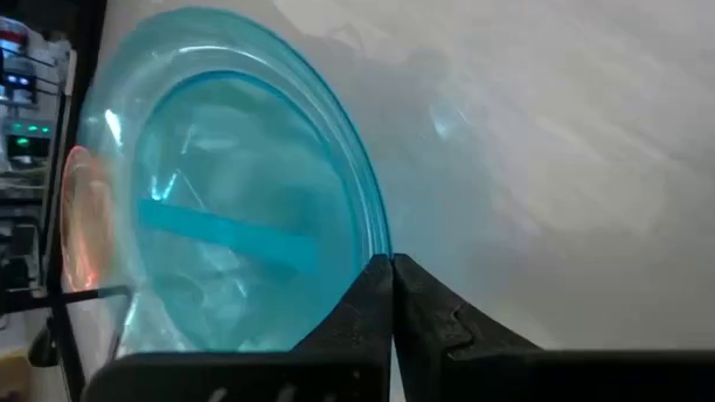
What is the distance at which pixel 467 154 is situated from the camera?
11.9 centimetres

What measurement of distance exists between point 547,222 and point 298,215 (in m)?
0.099

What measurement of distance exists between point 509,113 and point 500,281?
5.0cm

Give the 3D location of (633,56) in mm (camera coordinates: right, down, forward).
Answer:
(66, -35, 89)

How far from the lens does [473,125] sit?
0.385ft

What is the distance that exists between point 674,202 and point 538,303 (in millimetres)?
41

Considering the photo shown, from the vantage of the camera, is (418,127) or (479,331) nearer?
(479,331)

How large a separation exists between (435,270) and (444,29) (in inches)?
3.14

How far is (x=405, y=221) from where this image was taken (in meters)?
0.136

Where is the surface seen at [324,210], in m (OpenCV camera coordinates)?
(-0.014, 0.004, 0.158)

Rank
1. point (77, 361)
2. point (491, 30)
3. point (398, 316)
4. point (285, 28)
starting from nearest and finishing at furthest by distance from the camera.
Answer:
point (398, 316)
point (491, 30)
point (285, 28)
point (77, 361)

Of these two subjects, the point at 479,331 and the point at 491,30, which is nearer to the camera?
the point at 479,331

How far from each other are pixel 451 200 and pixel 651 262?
5.5 centimetres

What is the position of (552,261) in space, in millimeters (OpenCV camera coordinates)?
(54, 17, 103)

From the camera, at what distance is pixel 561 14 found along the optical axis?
0.326 feet

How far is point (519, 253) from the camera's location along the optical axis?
109mm

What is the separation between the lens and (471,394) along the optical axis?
5.1cm

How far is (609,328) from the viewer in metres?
0.094

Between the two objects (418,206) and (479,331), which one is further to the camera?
(418,206)

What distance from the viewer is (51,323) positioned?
475 mm

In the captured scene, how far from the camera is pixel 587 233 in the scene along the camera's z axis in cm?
9.7

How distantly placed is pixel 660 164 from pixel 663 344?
0.042 metres

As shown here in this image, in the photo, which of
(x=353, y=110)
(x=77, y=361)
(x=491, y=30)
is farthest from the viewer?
(x=77, y=361)
